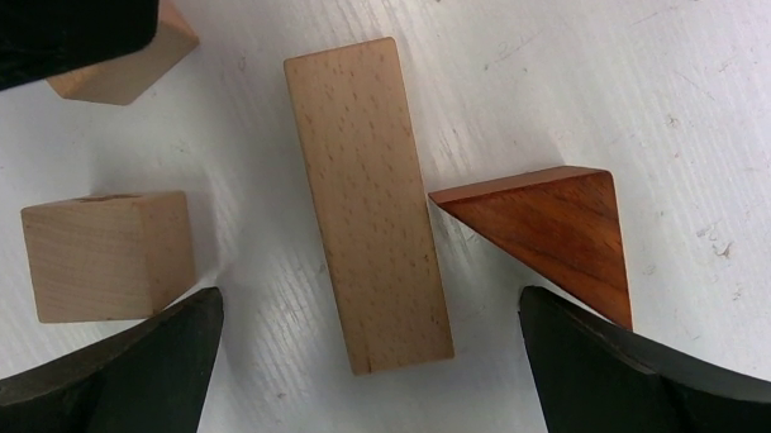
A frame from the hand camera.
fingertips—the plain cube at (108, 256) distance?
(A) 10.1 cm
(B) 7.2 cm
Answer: B
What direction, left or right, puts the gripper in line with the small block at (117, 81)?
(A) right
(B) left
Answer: B
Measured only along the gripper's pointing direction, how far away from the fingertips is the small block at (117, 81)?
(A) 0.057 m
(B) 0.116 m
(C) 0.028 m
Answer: C
